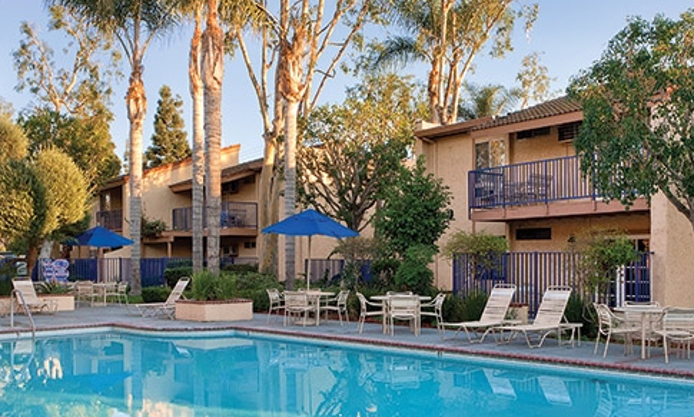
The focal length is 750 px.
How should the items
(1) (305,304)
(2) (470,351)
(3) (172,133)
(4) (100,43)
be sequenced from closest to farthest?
(2) (470,351) → (1) (305,304) → (4) (100,43) → (3) (172,133)

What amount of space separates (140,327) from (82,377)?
17.4ft

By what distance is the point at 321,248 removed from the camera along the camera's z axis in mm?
30612

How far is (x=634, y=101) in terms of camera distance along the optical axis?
13.6 metres

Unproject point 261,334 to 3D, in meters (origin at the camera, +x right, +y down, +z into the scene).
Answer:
(-2.01, 3.00, 17.95)

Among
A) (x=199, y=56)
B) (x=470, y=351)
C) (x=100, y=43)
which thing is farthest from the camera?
(x=100, y=43)

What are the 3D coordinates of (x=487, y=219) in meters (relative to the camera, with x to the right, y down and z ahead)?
(4.02, 0.33, 21.28)

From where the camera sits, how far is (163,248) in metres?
39.6

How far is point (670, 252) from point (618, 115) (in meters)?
3.88

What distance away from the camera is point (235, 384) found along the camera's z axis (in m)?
12.3

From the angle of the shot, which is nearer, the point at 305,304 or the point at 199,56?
the point at 305,304

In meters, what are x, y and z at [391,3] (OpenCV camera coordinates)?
(1.79, -8.03, 29.79)

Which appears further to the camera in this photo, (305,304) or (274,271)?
(274,271)

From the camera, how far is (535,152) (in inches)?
879

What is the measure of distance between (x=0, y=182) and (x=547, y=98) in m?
25.5

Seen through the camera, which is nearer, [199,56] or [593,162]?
[593,162]

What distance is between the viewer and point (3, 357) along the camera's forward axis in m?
15.4

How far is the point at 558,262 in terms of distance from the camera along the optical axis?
59.1ft

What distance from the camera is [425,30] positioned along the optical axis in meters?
32.6

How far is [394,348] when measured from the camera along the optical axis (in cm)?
1525

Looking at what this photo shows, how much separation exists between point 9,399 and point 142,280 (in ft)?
73.3

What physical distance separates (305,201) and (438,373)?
537 inches

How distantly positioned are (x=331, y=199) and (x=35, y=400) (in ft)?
50.5
